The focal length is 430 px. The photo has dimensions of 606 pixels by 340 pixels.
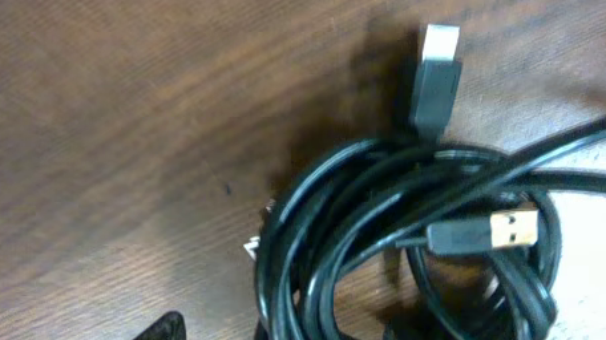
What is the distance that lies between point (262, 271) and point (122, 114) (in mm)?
73

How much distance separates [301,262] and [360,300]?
4.7 centimetres

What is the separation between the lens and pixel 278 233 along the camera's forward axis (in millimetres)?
136

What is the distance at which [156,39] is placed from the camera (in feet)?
0.479

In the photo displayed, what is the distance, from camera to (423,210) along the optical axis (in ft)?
0.412

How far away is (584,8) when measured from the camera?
0.154m

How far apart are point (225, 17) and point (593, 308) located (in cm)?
18.6

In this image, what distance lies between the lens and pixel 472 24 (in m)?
0.152

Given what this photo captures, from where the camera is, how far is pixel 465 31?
0.152 meters

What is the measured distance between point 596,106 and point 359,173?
96 mm

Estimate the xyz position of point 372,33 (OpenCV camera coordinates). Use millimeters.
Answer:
(24, -47, 151)

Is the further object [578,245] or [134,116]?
[578,245]

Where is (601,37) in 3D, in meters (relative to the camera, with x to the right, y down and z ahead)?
(0.106, -0.047, 0.156)

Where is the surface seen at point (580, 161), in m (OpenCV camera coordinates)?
(0.105, -0.003, 0.165)

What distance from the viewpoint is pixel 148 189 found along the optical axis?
0.156m

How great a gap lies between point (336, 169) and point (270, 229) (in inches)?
1.11

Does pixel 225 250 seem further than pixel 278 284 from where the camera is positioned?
Yes

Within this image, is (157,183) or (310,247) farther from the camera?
(157,183)

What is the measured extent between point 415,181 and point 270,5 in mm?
75

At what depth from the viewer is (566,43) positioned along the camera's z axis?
6.13 inches

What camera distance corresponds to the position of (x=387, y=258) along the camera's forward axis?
16.8cm
